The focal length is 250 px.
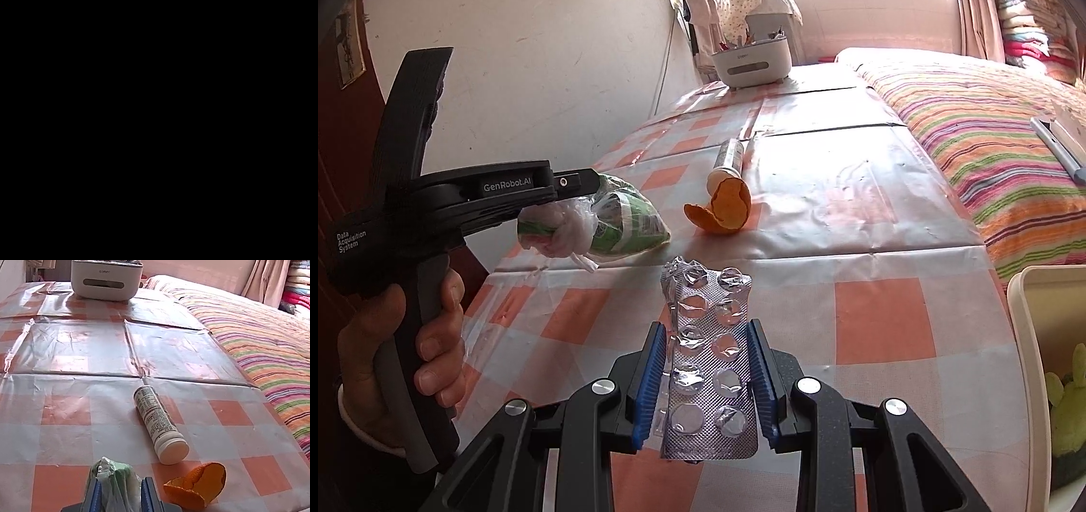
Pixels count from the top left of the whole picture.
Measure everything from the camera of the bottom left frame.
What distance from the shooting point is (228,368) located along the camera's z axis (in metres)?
0.474

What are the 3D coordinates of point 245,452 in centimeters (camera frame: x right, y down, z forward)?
(11.3, 7.8, 28.6)

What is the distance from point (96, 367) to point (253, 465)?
25.8cm

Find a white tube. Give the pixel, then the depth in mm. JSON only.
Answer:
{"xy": [160, 424], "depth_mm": 253}

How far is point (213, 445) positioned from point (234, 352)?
0.389 m

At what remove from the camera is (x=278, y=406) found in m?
0.440

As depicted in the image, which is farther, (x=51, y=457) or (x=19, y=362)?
(x=19, y=362)

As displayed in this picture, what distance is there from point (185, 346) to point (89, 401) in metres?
0.280

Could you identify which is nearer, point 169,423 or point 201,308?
point 169,423

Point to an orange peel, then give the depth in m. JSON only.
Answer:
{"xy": [196, 485], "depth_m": 0.199}

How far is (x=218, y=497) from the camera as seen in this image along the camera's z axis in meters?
0.222

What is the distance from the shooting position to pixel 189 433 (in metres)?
0.292

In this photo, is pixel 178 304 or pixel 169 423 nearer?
pixel 169 423

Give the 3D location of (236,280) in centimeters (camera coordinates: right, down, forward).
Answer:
(97.3, -125.4, 266.4)

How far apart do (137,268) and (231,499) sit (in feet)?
2.065

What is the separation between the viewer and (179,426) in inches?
11.75

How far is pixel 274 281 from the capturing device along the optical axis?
7.947 ft

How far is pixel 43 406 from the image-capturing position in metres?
0.276

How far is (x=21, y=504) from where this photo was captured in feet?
0.550
